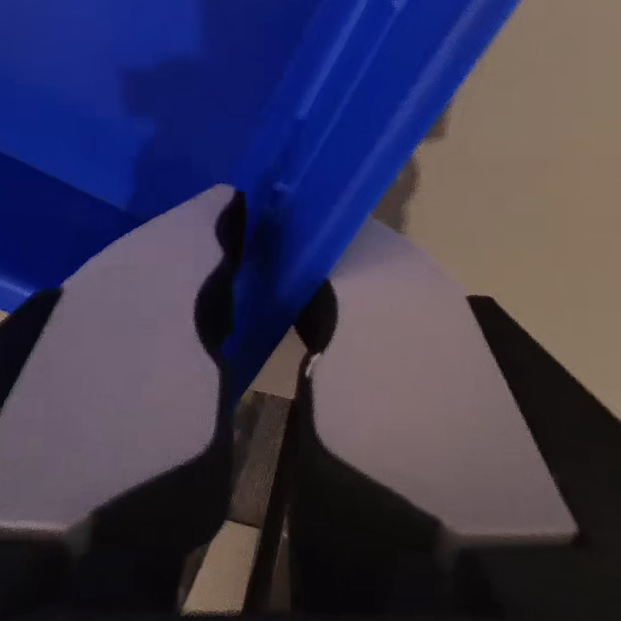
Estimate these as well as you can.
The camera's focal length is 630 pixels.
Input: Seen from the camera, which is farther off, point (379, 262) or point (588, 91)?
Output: Point (588, 91)
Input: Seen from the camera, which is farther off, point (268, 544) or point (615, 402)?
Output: Point (268, 544)
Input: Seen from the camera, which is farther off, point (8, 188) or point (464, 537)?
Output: Point (8, 188)
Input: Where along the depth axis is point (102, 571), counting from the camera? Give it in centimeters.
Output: Approximately 6.1 centimetres
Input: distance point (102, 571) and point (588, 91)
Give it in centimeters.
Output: Approximately 16.7 centimetres
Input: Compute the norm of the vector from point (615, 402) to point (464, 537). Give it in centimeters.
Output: Approximately 20.8 centimetres
